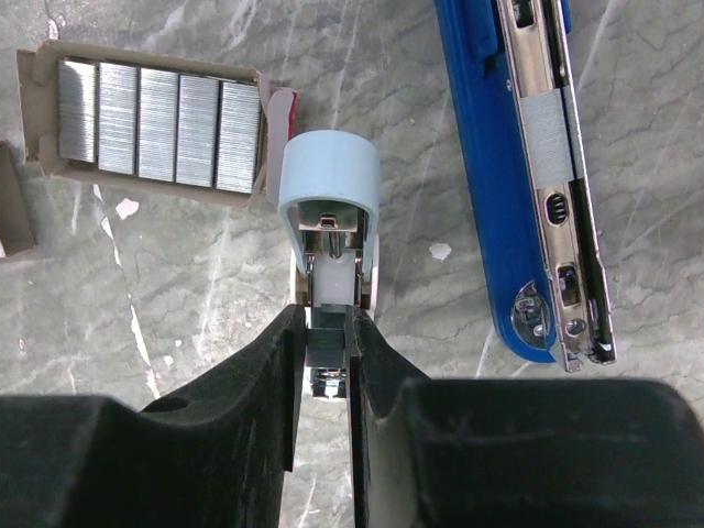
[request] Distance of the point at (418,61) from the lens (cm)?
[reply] 15.3 cm
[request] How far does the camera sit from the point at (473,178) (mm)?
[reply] 158 mm
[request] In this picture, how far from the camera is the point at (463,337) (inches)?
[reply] 7.1 in
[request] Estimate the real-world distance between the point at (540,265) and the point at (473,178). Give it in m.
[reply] 0.035 m
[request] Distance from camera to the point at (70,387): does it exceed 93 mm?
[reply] yes
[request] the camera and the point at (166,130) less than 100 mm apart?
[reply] no
